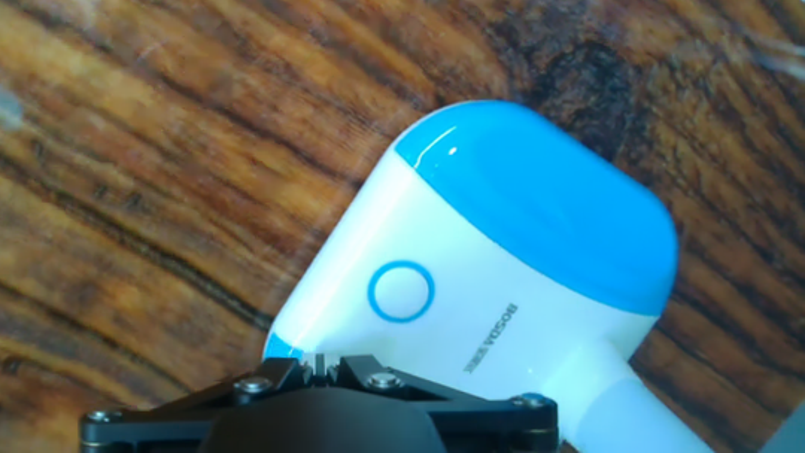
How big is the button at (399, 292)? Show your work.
Actual size ≈ 2.5 cm
Endpoints: (368, 292), (433, 292)
Size in the image = 433 − 368 = 65 px
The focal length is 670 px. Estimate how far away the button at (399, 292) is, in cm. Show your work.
Depth = focal length × actual size / size in the image = 670 × 2.5 / 65 = 25.8 cm
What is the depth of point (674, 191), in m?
0.31
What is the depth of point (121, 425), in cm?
11.2
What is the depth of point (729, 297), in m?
0.34
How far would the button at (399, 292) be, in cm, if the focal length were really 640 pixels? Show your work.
Depth = focal length × actual size / size in the image = 640 × 2.5 / 65 = 24.6 cm
